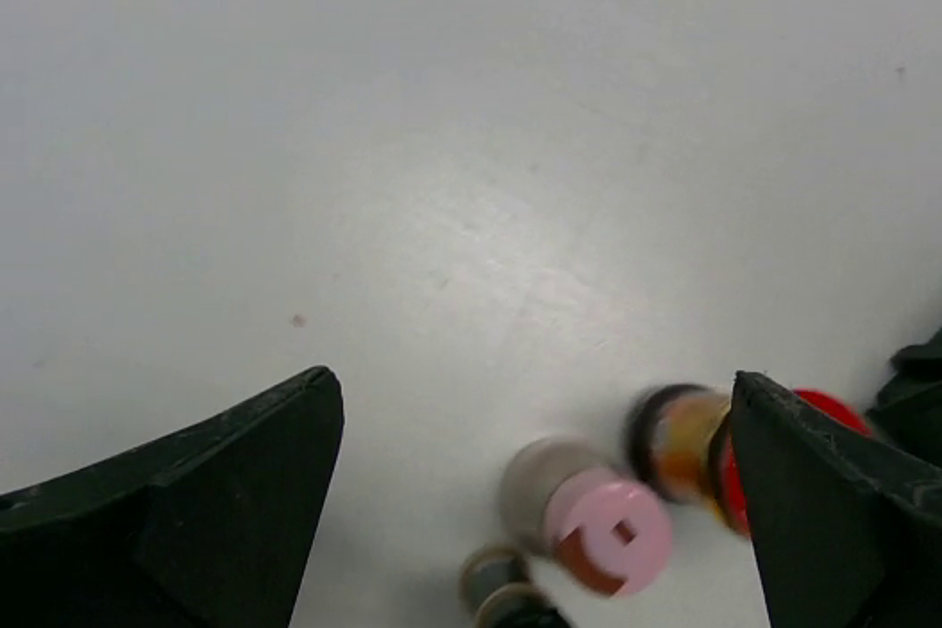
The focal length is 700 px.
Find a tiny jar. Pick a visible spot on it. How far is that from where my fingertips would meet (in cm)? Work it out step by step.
Where the fingertips would meet: at (533, 384), depth ≈ 14.9 cm
Tiny jar: at (574, 512), depth ≈ 28.1 cm
Forward = object depth - fingertip depth = 28.1 - 14.9 = 13.2 cm
Right of the fingertips ≈ 1.2 cm
Down from the fingertips ≈ 6.6 cm
Distance = √(forward² + right² + down²) = √(13.2² + 1.2² + 6.6²) = 14.8 cm
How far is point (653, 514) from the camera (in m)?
0.29
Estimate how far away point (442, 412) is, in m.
0.38
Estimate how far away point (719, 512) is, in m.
0.28
